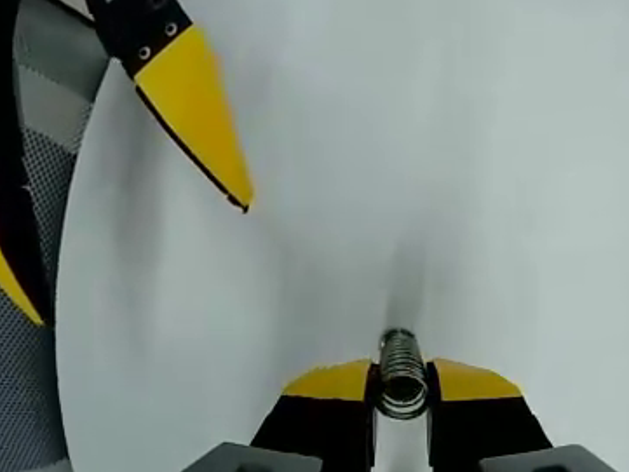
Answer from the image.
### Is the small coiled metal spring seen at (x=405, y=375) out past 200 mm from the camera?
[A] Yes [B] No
B

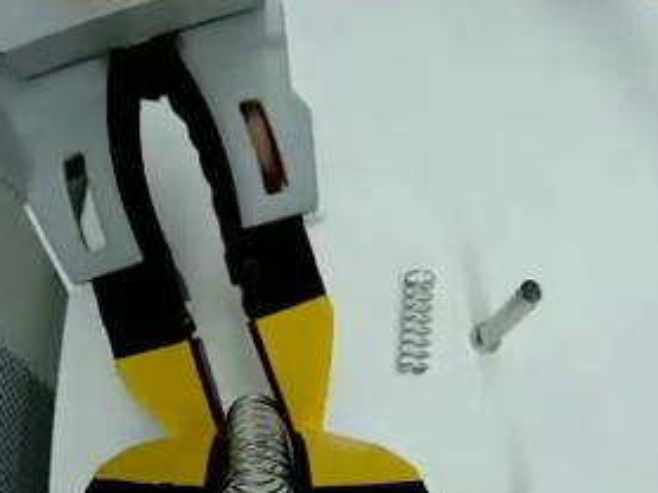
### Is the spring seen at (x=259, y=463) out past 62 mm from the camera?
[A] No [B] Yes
B

